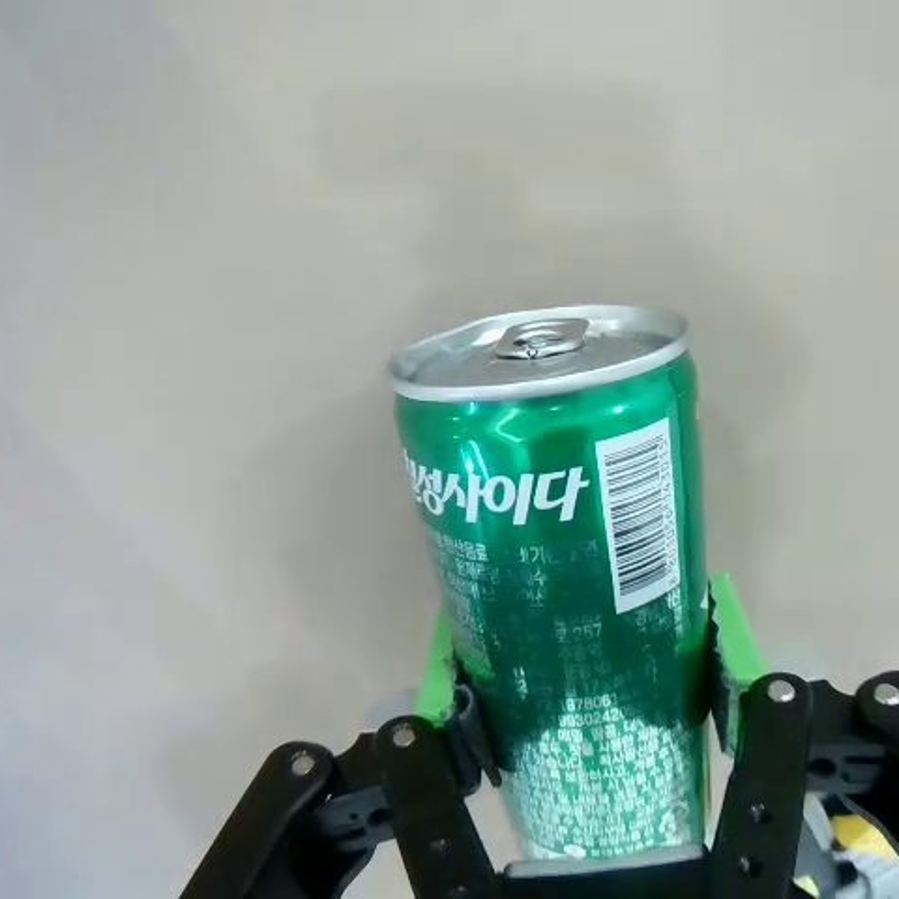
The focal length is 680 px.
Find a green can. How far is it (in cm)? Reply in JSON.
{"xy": [549, 420], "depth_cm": 9.6}
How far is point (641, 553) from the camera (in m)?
0.105
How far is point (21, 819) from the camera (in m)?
0.214
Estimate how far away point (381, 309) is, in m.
0.162
